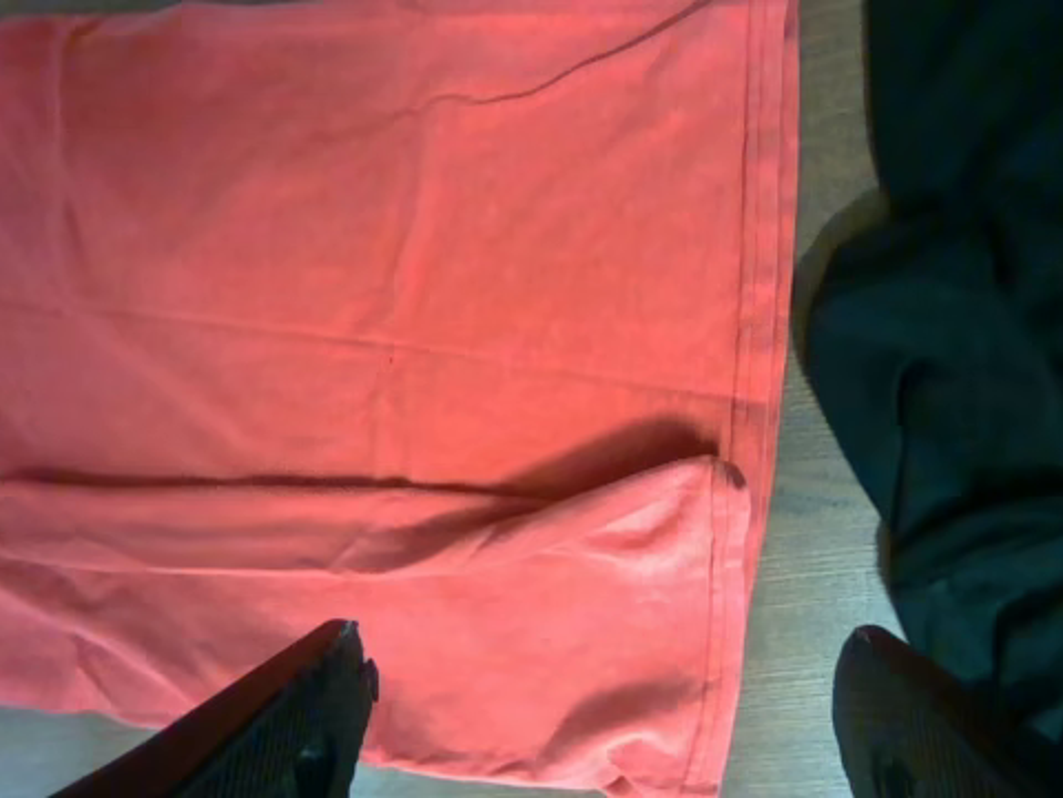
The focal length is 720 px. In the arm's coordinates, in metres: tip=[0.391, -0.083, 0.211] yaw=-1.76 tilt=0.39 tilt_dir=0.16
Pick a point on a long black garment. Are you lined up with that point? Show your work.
Long black garment: pixel (1061, 346)
Going straight down, the gripper lands at: (674, 446)
Error right in the image ≈ 0.144 m
Error up in the image ≈ 0.044 m
Image right, in the arm's axes = (cos(yaw), sin(yaw)) = (cos(-1.76), sin(-1.76)) = (-0.188, -0.982)
Image up, in the arm's axes = (-sin(yaw), cos(yaw)) = (0.982, -0.188)
Move = error right · image right + error up · image up = 0.144 · (-0.188, -0.982) + 0.044 · (0.982, -0.188) = (0.016, -0.150) m
Target = tip + move = (0.391, -0.083) + (0.016, -0.150) = (0.407, -0.233) m
Length of the move = √(0.016² + (-0.150)²) = 0.151 m
Lined up (within 0.02 m)? 0.151 ≥ 0.02, so no
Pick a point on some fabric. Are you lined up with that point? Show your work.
Fabric: pixel (344, 253)
Going straight down, the gripper lands at: (674, 446)
Error right in the image ≈ -0.151 m
Error up in the image ≈ 0.084 m
Image right, in the arm's axes = (cos(yaw), sin(yaw)) = (cos(-1.76), sin(-1.76)) = (-0.188, -0.982)
Image up, in the arm's axes = (-sin(yaw), cos(yaw)) = (0.982, -0.188)
Move = error right · image right + error up · image up = -0.151 · (-0.188, -0.982) + 0.084 · (0.982, -0.188) = (0.111, 0.132) m
Target = tip + move = (0.391, -0.083) + (0.111, 0.132) = (0.502, 0.049) m
Length of the move = √(0.111² + 0.132²) = 0.172 m
Lined up (within 0.02 m)? 0.172 ≥ 0.02, so no
